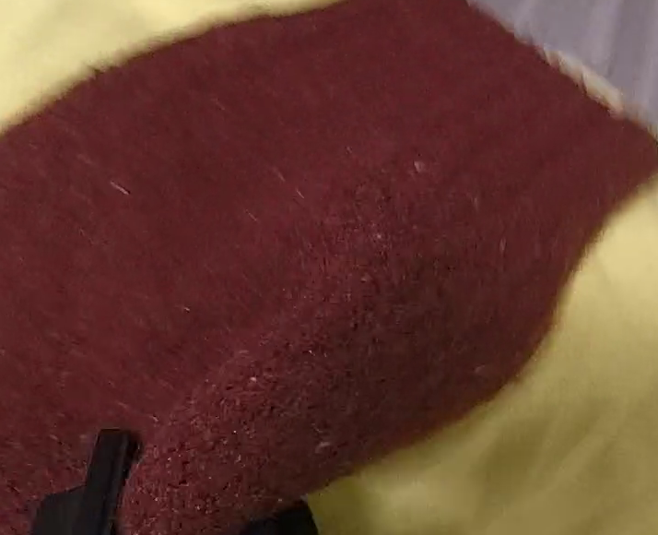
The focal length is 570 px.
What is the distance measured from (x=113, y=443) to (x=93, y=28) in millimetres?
140

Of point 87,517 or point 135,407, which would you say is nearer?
point 87,517

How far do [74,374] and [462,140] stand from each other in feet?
0.369

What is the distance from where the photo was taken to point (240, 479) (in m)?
0.090

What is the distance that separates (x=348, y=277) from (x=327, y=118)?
49 millimetres

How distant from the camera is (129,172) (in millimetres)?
139

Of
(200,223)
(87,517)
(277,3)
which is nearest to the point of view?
(87,517)

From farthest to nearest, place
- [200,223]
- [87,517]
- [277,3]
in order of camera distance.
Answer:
[277,3]
[200,223]
[87,517]

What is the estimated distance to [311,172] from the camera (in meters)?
0.139

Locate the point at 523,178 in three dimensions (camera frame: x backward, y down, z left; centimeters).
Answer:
(-14.2, -2.3, -5.2)

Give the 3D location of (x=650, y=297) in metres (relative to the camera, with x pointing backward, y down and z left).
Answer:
(-0.137, 0.006, -0.089)

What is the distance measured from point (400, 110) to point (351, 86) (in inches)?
0.63

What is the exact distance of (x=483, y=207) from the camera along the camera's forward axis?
0.136 meters

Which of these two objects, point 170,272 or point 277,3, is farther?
point 277,3

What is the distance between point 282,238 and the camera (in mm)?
130

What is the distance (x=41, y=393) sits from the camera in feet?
0.375

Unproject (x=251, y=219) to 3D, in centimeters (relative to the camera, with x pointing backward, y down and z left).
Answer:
(-13.3, -1.1, 1.8)

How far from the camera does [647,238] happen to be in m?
0.144

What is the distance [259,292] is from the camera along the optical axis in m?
0.124

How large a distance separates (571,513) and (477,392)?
38mm

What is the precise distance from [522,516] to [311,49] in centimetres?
13.7

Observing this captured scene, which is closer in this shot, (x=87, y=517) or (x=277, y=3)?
(x=87, y=517)

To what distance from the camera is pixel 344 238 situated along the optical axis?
0.423 feet
